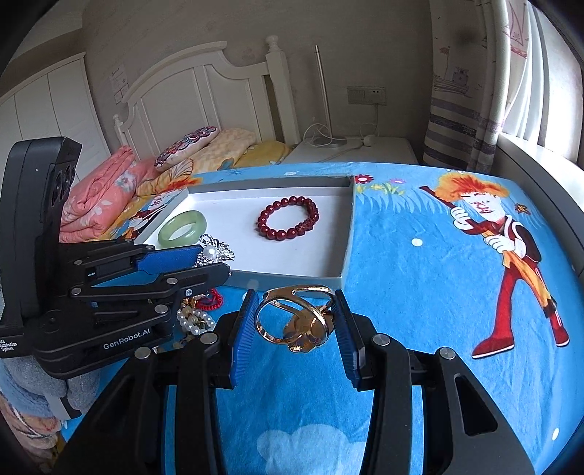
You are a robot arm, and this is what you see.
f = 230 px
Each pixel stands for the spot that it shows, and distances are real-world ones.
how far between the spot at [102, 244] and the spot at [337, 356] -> They're about 210 millimeters apart.
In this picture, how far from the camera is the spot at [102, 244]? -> Close to 135 millimeters.
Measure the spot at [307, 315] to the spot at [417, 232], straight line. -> About 186 millimeters apart.
